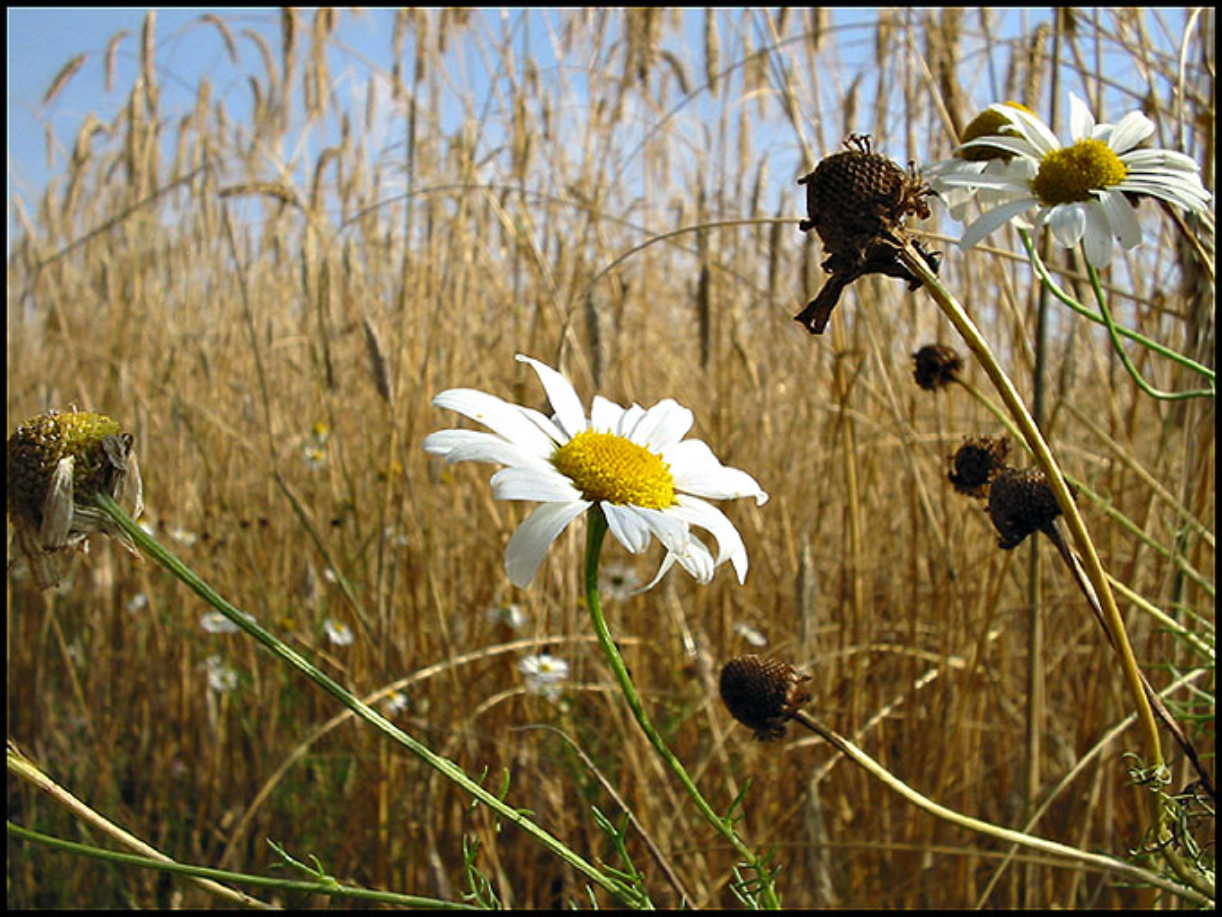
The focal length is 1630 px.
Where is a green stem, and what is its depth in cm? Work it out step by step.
Position in the image: (362, 705)
Opposite edges: (97, 500), (642, 905)
Span in pixels = √((642 - 97)² + (905 - 500)²) = 679 px
Physical span ≈ 7.1 cm
Depth = focal length · physical span / span in pixels = 1630 · 7.1 / 679 = 17.0 cm
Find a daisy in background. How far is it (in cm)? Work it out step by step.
Position in the image: (601, 473)
Opposite edges: (435, 405), (762, 502)
Span in pixels = √((762 - 435)² + (502 - 405)²) = 341 px
Physical span ≈ 4.2 cm
Depth = focal length · physical span / span in pixels = 1630 · 4.2 / 341 = 20.1 cm
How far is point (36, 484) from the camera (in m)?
0.186
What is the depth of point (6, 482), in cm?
18.8
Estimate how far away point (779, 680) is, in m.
0.220
